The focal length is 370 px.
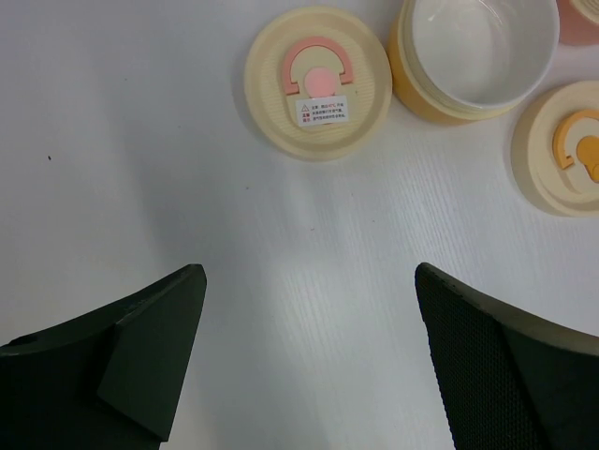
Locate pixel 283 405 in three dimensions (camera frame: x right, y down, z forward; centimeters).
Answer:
(-1.8, 15.4, 31.3)

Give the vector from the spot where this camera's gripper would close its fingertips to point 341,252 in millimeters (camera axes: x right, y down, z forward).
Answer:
(30, 4, 158)

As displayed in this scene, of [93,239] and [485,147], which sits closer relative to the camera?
[93,239]

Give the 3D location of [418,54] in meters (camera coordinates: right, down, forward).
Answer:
(0.079, -0.117, 0.249)

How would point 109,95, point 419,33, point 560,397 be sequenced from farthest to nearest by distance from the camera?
point 419,33, point 109,95, point 560,397

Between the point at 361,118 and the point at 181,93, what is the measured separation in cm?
14.2

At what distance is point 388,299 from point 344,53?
20.3 cm

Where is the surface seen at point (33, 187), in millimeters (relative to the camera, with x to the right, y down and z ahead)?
(-207, -29, 276)

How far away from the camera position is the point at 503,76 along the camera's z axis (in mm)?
295

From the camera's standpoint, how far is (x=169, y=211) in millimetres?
289

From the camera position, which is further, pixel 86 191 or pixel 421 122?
pixel 421 122

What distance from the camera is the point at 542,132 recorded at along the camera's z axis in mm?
306

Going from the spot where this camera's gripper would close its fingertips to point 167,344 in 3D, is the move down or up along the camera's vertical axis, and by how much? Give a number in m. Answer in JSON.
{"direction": "down", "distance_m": 0.017}

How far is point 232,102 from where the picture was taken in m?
0.287

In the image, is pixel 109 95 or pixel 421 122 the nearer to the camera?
pixel 109 95

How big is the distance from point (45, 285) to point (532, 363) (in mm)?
326

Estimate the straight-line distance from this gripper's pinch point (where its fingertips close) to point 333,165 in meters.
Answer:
0.168

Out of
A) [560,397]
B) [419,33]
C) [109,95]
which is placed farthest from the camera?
[419,33]

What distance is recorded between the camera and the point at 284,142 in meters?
0.280

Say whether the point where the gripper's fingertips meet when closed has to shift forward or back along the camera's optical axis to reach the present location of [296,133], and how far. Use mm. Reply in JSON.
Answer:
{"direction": "forward", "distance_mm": 134}

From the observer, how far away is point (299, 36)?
0.907ft

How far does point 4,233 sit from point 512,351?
1.114 ft

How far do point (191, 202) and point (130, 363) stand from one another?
0.212m

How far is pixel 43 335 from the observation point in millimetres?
79

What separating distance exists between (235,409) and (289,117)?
0.802 feet

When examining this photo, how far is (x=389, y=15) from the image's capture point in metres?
0.295

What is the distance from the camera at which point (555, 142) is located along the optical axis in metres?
0.306
